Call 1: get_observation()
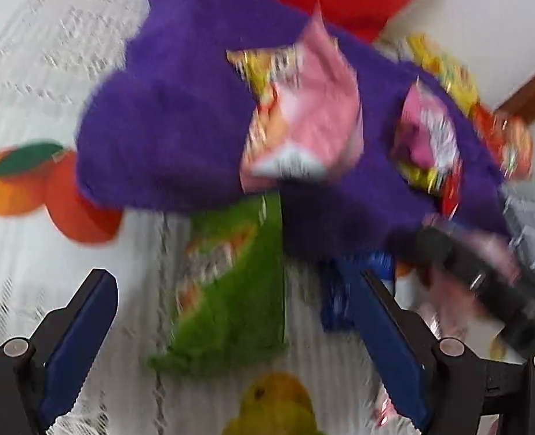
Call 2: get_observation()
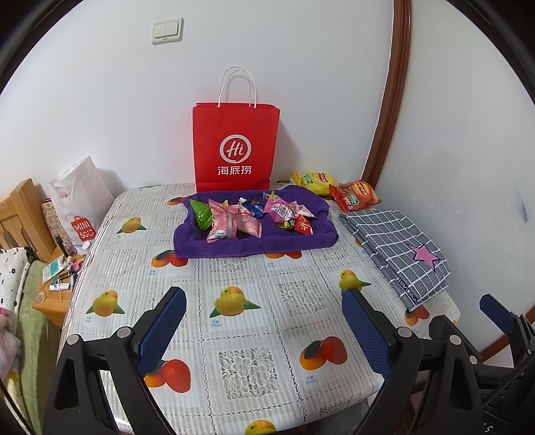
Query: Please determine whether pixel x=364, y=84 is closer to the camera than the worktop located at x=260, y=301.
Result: no
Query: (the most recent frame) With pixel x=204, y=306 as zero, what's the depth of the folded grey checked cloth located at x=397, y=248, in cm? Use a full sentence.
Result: Relative to pixel x=204, y=306, the folded grey checked cloth located at x=397, y=248 is further back by 13.9 centimetres.
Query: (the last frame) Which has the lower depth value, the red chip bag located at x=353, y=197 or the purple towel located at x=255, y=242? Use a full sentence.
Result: Between the red chip bag located at x=353, y=197 and the purple towel located at x=255, y=242, the one that comes first in depth is the purple towel.
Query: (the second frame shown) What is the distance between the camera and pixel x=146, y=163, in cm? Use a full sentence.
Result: In camera coordinates, pixel x=146, y=163 has a depth of 57.9 centimetres.
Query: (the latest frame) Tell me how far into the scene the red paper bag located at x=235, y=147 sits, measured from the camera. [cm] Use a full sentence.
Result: The camera is separated from the red paper bag located at x=235, y=147 by 51.5 centimetres.
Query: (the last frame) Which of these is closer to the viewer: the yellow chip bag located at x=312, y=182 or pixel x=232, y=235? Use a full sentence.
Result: Between the yellow chip bag located at x=312, y=182 and pixel x=232, y=235, the lens is nearest to pixel x=232, y=235.
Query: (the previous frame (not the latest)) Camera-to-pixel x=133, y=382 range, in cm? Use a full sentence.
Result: Pixel x=133, y=382 lies at roughly 13.4 centimetres from the camera.
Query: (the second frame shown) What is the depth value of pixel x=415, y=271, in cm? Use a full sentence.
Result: From where the picture was taken, pixel x=415, y=271 is about 39.0 centimetres away.
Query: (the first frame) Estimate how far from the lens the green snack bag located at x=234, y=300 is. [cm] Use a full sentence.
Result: In camera coordinates, the green snack bag located at x=234, y=300 has a depth of 12.5 centimetres.
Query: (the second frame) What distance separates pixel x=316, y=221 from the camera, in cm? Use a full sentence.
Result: The range from the camera to pixel x=316, y=221 is 51.3 centimetres.
